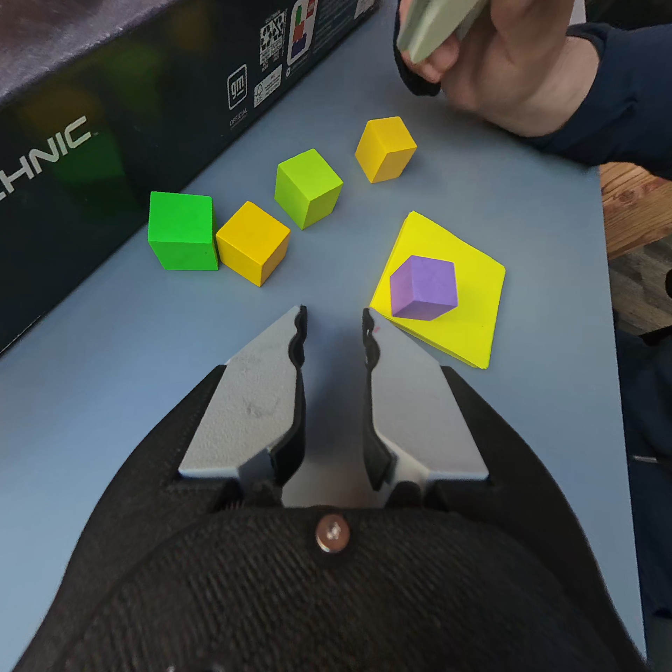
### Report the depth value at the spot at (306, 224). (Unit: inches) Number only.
6.5

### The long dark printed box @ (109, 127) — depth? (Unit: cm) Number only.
10.0

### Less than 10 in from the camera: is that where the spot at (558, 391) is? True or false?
true

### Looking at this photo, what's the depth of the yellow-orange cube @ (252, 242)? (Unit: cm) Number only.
13.0

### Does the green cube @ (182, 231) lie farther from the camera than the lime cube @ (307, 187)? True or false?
false

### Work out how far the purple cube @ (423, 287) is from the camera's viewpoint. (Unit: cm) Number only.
13.9

